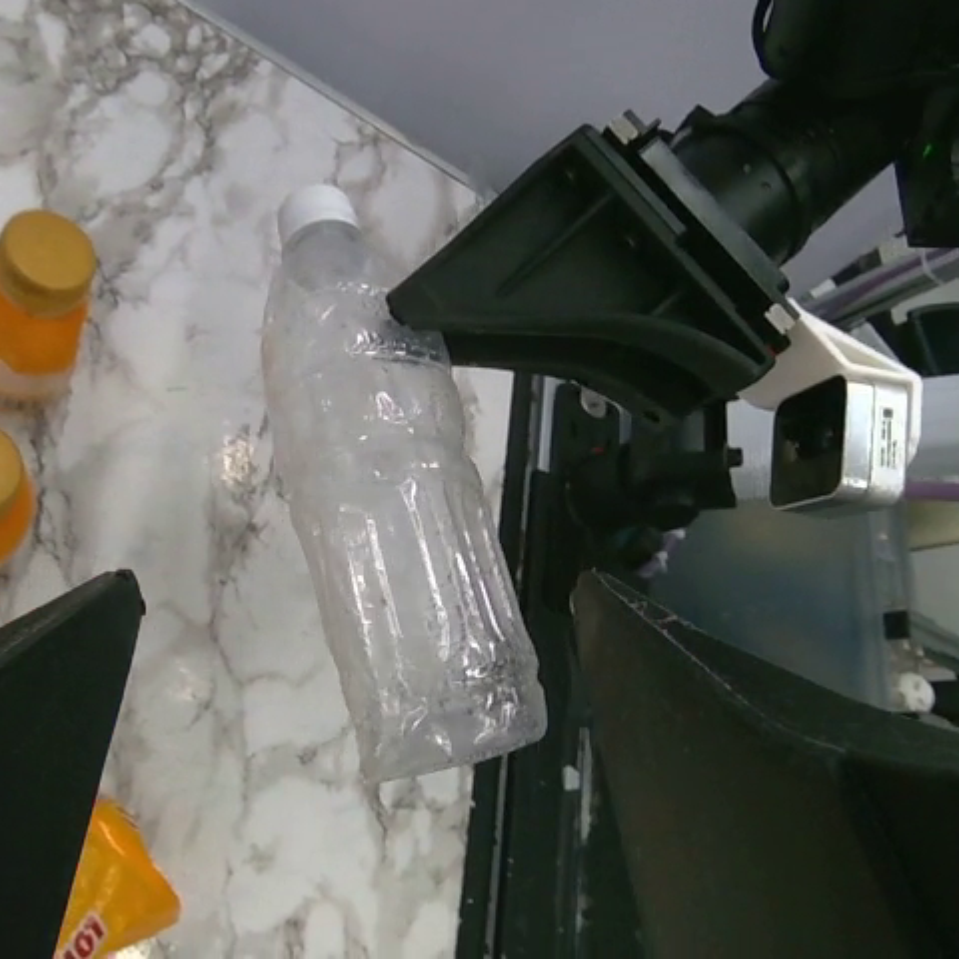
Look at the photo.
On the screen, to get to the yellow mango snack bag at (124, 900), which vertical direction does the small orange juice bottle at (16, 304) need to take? Down
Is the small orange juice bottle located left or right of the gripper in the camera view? Left
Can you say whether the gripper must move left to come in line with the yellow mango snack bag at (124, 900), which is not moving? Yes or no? Yes
